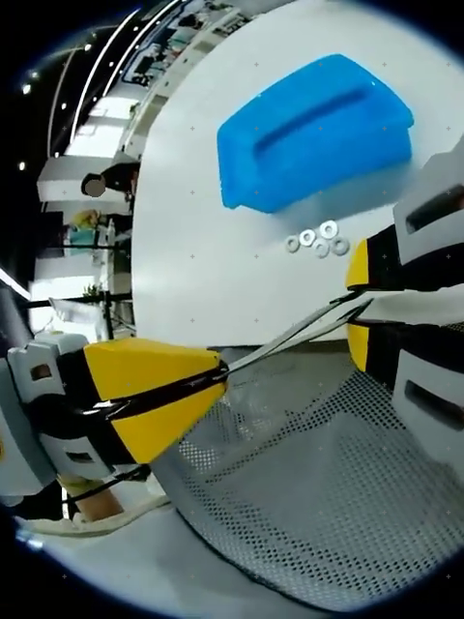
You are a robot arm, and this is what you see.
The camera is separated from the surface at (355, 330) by 8.7 cm.
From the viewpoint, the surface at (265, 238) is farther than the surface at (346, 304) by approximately 5.7 cm.
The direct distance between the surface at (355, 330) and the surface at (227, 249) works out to 19.4 cm.
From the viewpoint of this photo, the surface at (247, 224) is 21.7 cm away.
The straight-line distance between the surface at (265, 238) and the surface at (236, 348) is 13.8 cm.
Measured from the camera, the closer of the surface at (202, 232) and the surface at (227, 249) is the surface at (227, 249).
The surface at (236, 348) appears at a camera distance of 25.4 cm.
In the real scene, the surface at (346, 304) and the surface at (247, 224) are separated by 13.8 cm, point to point.
